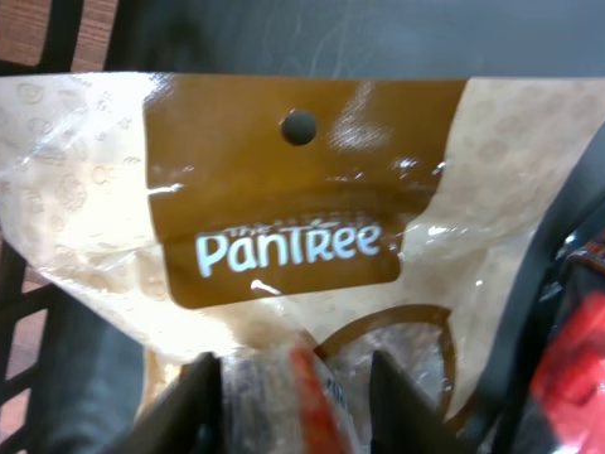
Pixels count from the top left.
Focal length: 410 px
Checking: how far is the surface at 507,402 from my camera right now?
A: 3.3 centimetres
B: 14.1 centimetres
C: 1.6 centimetres
D: 6.8 centimetres
Answer: B
Tell me if the surface at 29,425 is beyond 30 centimetres from the camera.
A: No
B: Yes
Answer: A
Please identify which of the surface at 139,135 and the surface at 414,425 is nearest the camera.
A: the surface at 414,425
B: the surface at 139,135
Answer: A
Which of the surface at 211,202 and the surface at 570,235 is the camera farther from?
A: the surface at 570,235
B: the surface at 211,202
Answer: A
What's the depth of the surface at 495,411 in this frame?
A: 5.8 centimetres
B: 9.2 centimetres
C: 23.2 centimetres
D: 14.6 centimetres
Answer: D
Roughly how far is the surface at 414,425 from the surface at 211,202 in the actual scene?
A: 6.4 centimetres
B: 3.0 centimetres
C: 28.5 centimetres
D: 13.5 centimetres
Answer: A
Say how far the surface at 495,411 is from the surface at 507,402.
Answer: 0.8 centimetres
